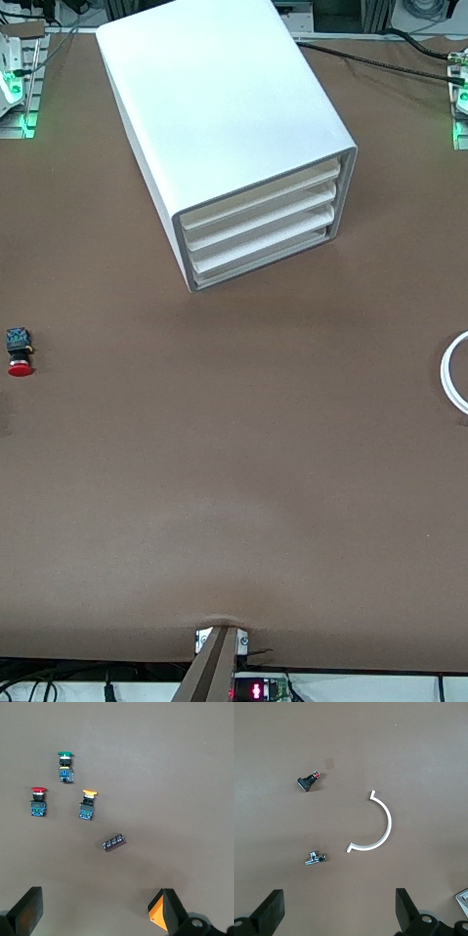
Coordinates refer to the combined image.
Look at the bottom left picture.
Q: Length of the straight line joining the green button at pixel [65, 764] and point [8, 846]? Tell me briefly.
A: approx 30.0 centimeters
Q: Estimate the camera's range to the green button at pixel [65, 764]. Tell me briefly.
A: I'd estimate 54.3 centimeters.
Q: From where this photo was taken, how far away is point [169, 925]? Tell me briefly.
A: Approximately 12.7 centimeters.
